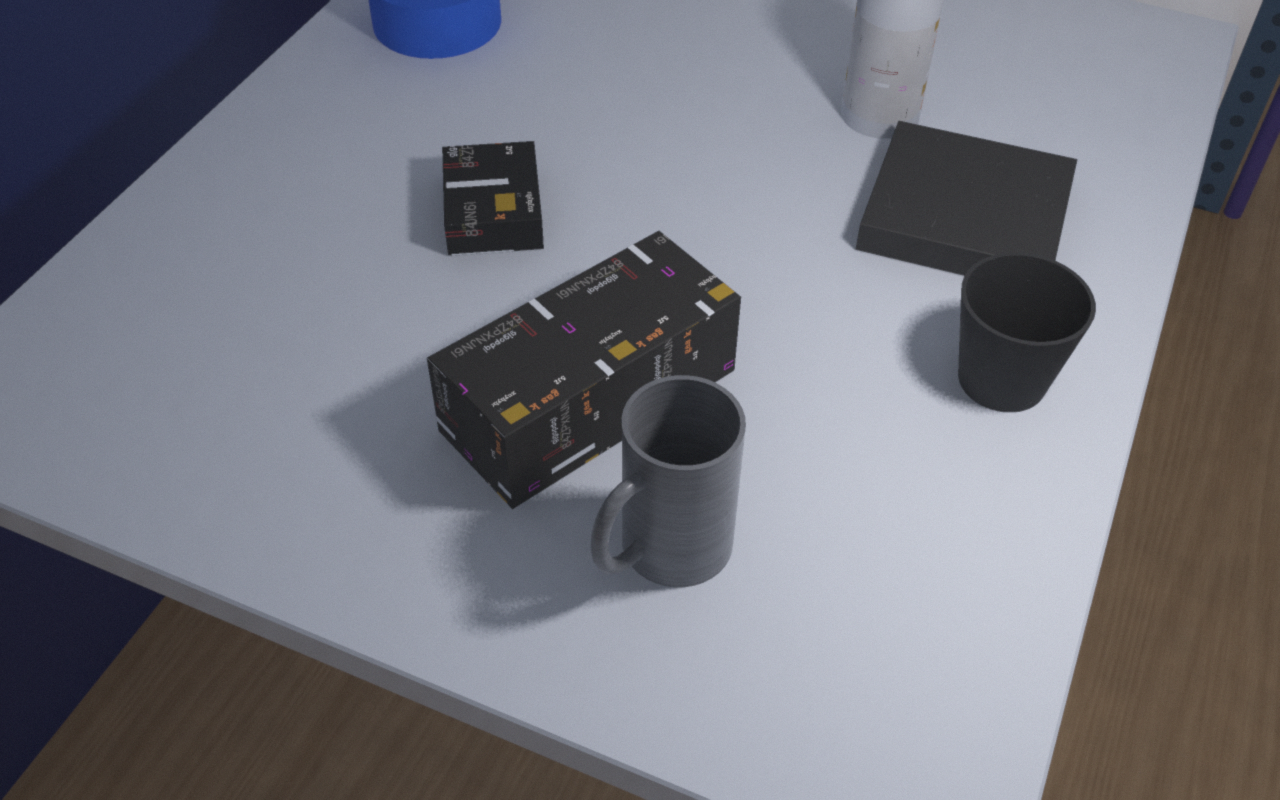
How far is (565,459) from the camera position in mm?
826

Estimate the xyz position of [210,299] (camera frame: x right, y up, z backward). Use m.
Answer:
(-0.303, 0.071, -0.940)

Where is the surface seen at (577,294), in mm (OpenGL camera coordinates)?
(-40, 67, -845)

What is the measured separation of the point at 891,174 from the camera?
3.272ft

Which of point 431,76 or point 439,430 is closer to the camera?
point 439,430

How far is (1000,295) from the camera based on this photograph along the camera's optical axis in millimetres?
883

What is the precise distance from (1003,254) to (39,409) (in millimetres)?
637

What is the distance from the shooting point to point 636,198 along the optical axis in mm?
1017

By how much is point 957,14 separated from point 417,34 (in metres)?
0.476

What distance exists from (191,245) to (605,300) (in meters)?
0.340

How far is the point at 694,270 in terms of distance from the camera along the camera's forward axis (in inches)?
33.90

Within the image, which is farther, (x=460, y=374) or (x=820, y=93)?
(x=820, y=93)

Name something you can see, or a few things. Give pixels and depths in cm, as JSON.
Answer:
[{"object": "mug", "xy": [670, 499], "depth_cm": 72.1}]

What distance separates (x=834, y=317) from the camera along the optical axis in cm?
93.4

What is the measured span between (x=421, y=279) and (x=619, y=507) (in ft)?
1.047

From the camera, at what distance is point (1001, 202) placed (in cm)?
97.7

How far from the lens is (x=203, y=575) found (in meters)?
0.788

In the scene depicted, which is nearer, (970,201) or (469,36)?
(970,201)
